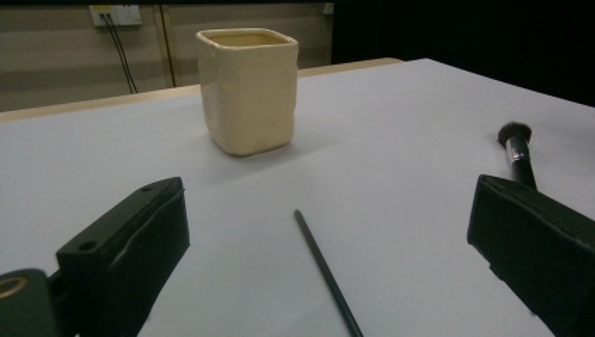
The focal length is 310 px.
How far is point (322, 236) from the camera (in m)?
0.230
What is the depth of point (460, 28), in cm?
110.7
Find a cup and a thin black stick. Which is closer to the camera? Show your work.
Cup: pixel (246, 55), depth ≈ 25.4 cm
Thin black stick: pixel (333, 287), depth ≈ 19.3 cm
Comparison: 19.3 < 25.4
Closer: thin black stick
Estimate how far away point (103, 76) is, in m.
1.259
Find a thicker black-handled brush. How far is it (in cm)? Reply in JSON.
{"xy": [515, 131], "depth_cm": 35.2}
